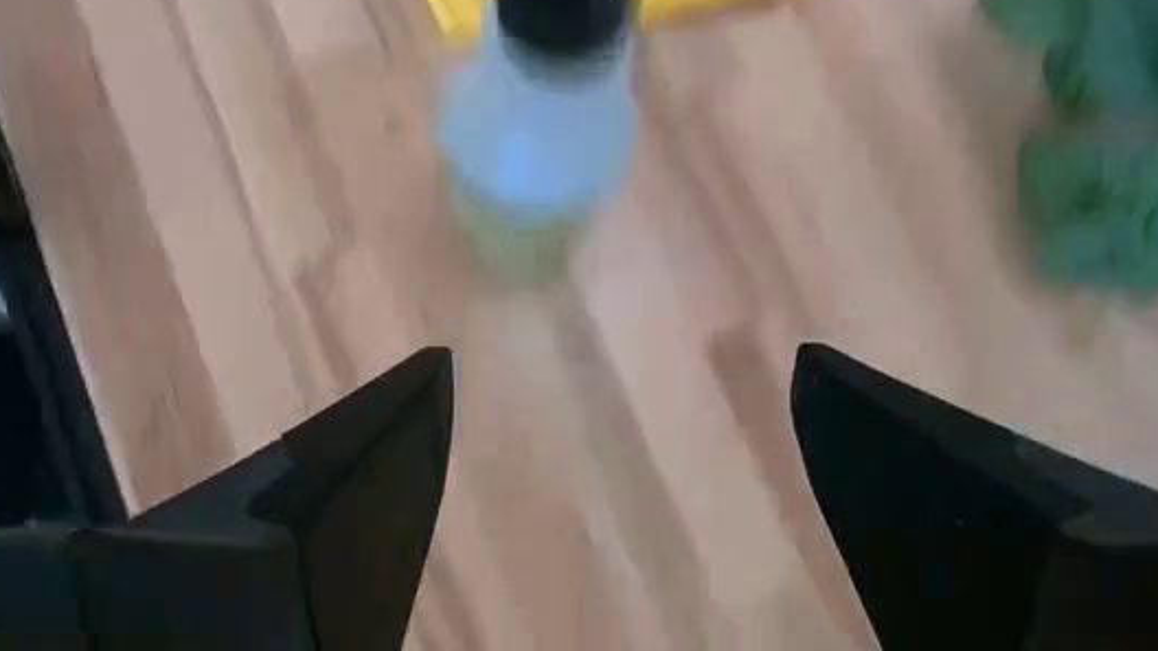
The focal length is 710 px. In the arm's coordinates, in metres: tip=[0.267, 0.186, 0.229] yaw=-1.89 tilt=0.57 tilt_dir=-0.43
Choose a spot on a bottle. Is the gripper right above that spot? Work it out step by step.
Bottle: at (534, 123)
Going straight down, the gripper lands at: (553, 397)
Offset right in the picture ≈ -0.013 m
Offset up in the picture ≈ 0.085 m
Picture right, in the arm's axes = (cos(yaw), sin(yaw)) = (cos(-1.89), sin(-1.89)) = (-0.314, -0.949)
Picture up, in the arm's axes = (-sin(yaw), cos(yaw)) = (0.949, -0.314)
Move = offset right * picture right + offset up * picture up = -0.013 * (-0.314, -0.949) + 0.085 * (0.949, -0.314) = (0.085, -0.014) m
New position = tip + move = (0.267, 0.186) + (0.085, -0.014) = (0.352, 0.172) m
Distance to move = sqrt(0.085^2 + (-0.014)^2) = 0.086 m
Lined up (within 0.02 m)? 0.086 >= 0.02, so no
